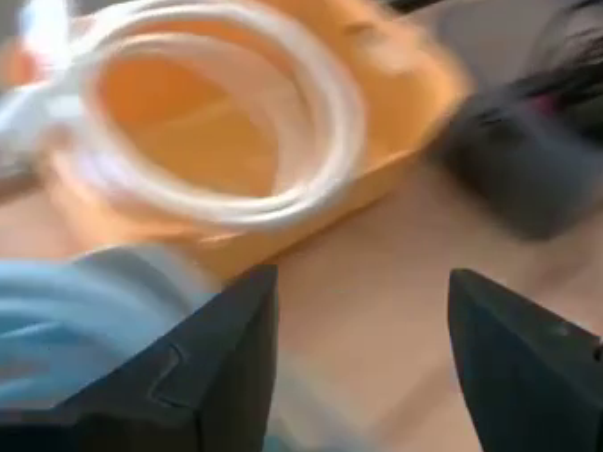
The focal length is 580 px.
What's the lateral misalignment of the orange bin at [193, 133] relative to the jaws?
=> The lateral move that lines the hand up with the orange bin at [193, 133] is 3.3 in left.
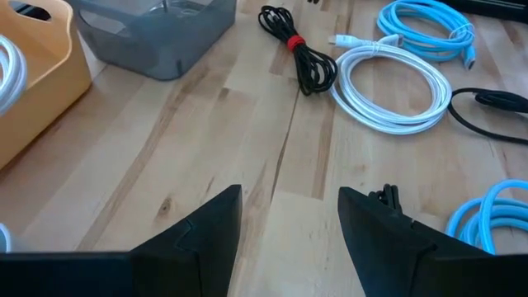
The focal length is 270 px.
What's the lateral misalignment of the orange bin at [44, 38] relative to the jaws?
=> The lateral move that lines the hand up with the orange bin at [44, 38] is 9.9 in left.
